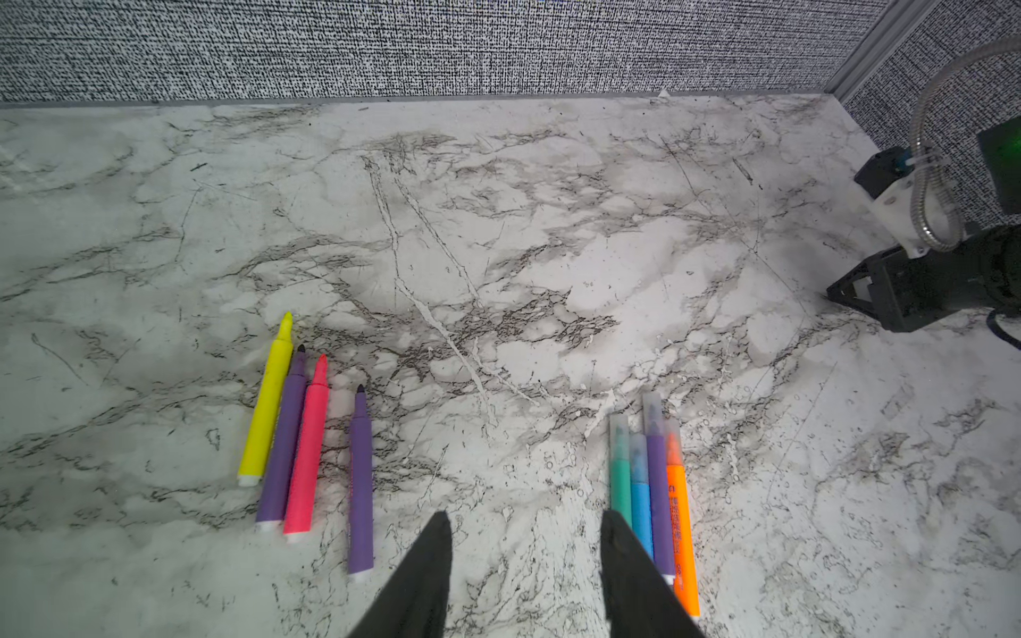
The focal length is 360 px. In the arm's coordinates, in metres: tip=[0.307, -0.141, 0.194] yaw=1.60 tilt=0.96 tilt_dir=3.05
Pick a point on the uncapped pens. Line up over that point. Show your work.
Uncapped pens: at (306, 442)
Where the gripper would land: (480, 525)
Gap right in the picture ≈ -0.126 m
Gap up in the picture ≈ 0.050 m
Picture right, in the arm's axes = (cos(yaw), sin(yaw)) = (cos(1.60), sin(1.60)) = (-0.029, 1.000)
Picture up, in the arm's axes = (-sin(yaw), cos(yaw)) = (-1.000, -0.029)
Move = gap right × picture right + gap up × picture up = -0.126 × (-0.029, 1.000) + 0.050 × (-1.000, -0.029) = (-0.046, -0.127) m
New position = tip + move = (0.307, -0.141) + (-0.046, -0.127) = (0.261, -0.268) m
Distance to move = √((-0.046)² + (-0.127)²) = 0.135 m
Lined up before moving (within 0.02 m)? 0.135 ≥ 0.02, so no
